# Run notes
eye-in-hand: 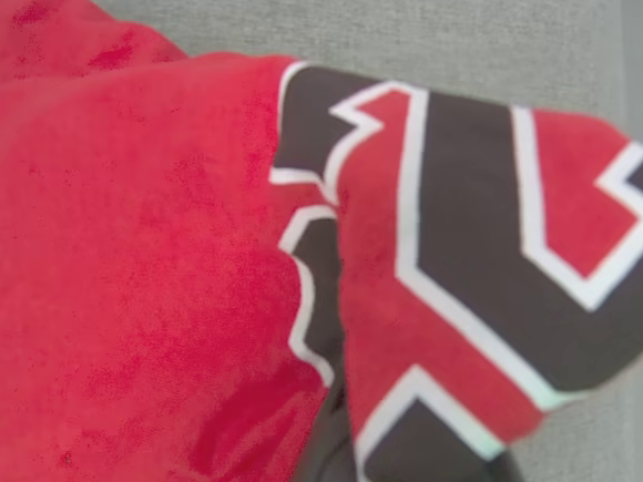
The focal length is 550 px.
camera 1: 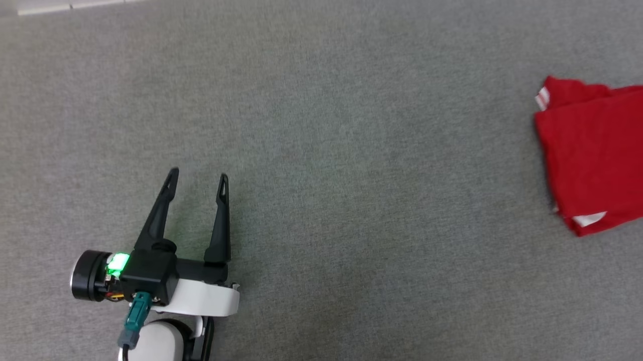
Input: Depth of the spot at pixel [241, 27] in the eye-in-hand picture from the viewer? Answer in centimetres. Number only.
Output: 20.0
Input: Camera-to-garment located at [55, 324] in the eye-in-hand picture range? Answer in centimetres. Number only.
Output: 10.9
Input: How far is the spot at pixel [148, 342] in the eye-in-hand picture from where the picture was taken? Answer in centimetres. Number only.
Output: 10.7
